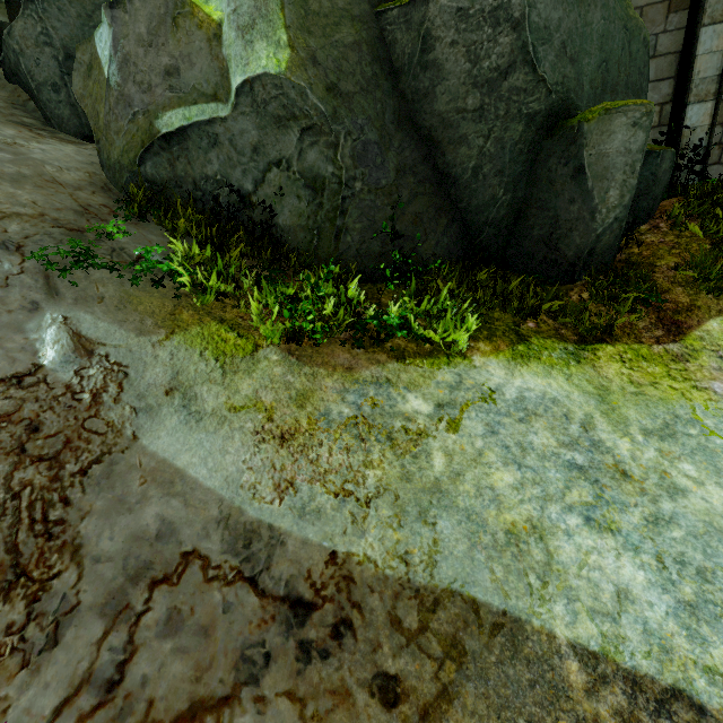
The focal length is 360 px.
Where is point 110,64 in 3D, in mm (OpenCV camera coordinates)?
(-3664, -4323, 5270)

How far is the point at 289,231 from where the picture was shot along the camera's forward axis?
5547 mm

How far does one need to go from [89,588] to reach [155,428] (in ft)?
4.03

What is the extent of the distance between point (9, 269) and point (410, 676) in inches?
211

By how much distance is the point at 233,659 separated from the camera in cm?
237

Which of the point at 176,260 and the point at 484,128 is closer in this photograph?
the point at 176,260

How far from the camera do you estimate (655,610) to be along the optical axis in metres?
2.51

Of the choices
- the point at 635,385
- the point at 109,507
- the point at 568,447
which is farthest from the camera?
the point at 635,385

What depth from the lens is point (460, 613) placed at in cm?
258

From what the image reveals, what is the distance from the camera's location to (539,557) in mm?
2824

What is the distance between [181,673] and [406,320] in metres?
3.86

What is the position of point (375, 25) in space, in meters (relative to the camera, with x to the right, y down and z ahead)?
(0.20, -4.82, 5.19)

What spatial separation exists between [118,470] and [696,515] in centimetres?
476

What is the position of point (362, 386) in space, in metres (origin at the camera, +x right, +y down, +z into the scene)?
(0.01, 0.28, 3.95)

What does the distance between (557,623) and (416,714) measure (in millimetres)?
1126

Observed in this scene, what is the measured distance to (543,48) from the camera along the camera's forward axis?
183 inches

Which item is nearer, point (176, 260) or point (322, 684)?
point (322, 684)

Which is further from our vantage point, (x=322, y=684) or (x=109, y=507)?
(x=109, y=507)

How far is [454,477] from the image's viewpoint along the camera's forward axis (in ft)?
10.8

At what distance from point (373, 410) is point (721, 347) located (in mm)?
4231

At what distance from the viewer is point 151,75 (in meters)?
5.18

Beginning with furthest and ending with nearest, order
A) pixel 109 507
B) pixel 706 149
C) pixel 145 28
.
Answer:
pixel 706 149
pixel 145 28
pixel 109 507

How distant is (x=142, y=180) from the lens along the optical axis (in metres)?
5.54
